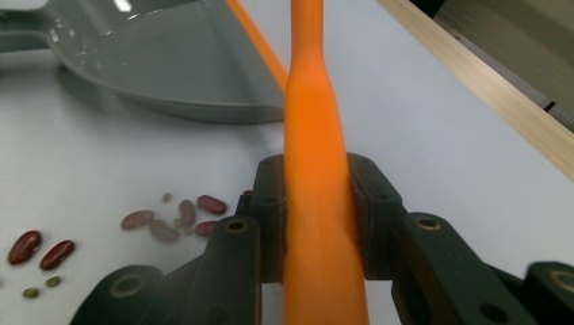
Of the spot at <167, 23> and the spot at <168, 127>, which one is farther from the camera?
The spot at <167, 23>, it's more distant.

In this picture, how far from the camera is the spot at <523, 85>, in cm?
Roughly 111.2 centimetres from the viewpoint.

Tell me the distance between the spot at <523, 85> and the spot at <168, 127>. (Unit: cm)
approx 137.1 centimetres

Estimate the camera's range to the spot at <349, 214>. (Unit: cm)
8.2 centimetres from the camera.

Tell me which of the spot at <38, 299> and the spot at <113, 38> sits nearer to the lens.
That's the spot at <38, 299>.

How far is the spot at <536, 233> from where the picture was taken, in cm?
18.1 centimetres from the camera.

